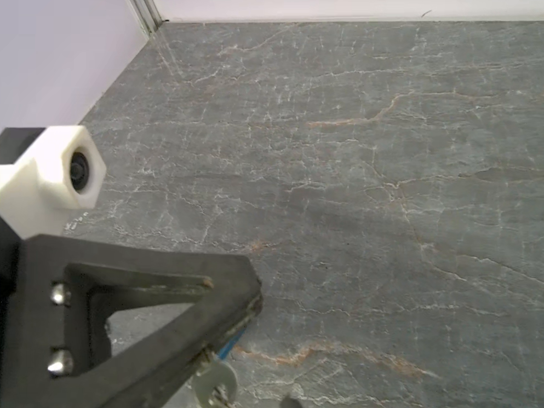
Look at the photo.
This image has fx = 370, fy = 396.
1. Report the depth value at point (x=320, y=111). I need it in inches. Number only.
18.8
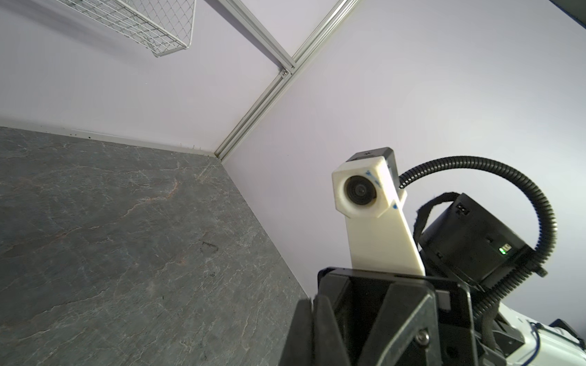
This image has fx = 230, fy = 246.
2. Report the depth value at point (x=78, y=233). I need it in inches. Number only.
15.2
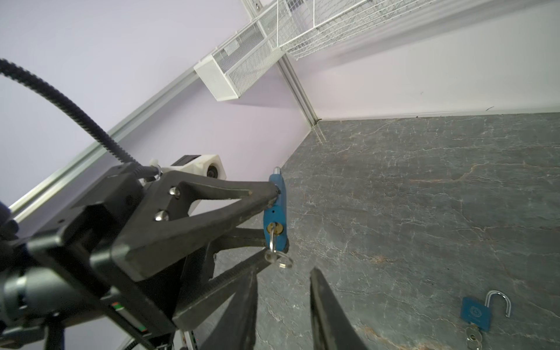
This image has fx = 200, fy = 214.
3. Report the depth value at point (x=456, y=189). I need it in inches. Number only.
13.6
